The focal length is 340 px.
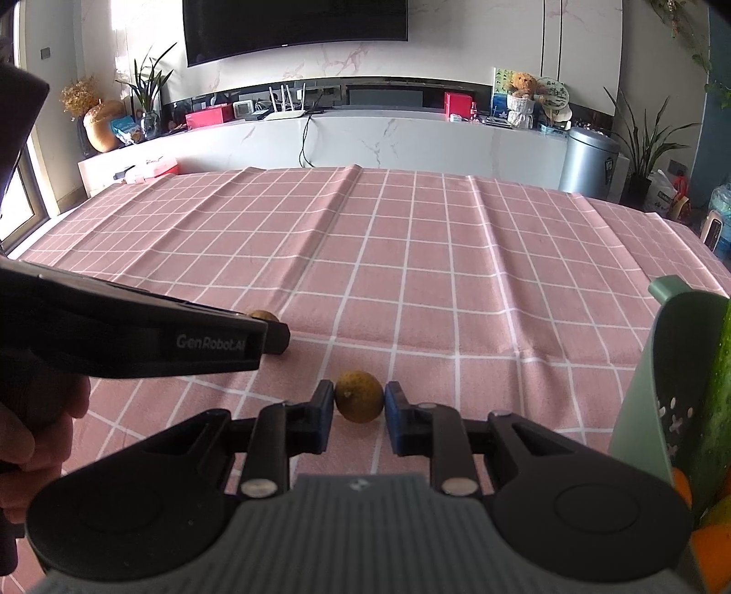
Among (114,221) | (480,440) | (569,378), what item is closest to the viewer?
(480,440)

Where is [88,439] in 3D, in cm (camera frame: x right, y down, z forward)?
(-16.4, 7.9, 14.6)

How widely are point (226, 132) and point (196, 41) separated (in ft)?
2.026

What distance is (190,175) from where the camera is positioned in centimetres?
50.0

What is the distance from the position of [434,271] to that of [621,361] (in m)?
0.160

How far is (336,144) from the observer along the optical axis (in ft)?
4.802

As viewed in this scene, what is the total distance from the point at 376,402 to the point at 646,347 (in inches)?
4.40

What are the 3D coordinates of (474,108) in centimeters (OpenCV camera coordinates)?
(55.0, -95.8, 138.0)

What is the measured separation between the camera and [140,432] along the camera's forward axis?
0.508 ft

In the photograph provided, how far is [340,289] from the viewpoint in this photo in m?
0.247

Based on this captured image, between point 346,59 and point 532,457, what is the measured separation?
6.048 feet

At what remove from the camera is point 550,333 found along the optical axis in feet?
0.681

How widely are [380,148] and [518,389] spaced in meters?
1.497

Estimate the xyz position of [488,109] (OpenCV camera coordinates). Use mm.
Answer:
(655, -1020, 1455)

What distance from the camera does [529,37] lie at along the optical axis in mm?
1126

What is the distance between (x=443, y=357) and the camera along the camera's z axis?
0.645 feet

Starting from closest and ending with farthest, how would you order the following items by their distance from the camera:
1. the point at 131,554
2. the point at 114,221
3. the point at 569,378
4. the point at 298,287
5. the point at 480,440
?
the point at 131,554 < the point at 480,440 < the point at 569,378 < the point at 298,287 < the point at 114,221

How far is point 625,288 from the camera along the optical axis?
0.246 metres

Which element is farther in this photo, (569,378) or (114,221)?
(114,221)

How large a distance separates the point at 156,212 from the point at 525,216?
0.464 meters

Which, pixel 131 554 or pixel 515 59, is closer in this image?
pixel 131 554

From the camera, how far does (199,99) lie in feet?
5.235

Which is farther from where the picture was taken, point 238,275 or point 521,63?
point 521,63
